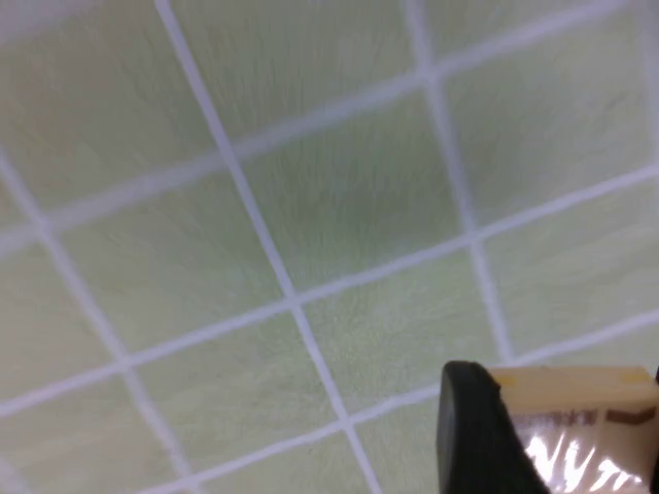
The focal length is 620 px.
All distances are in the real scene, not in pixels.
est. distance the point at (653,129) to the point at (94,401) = 16 cm.
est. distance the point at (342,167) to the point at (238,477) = 10 cm.
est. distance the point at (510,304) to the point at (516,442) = 9 cm.
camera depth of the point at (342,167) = 15 cm.
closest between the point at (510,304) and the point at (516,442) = The point at (516,442).
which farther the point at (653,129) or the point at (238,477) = The point at (238,477).
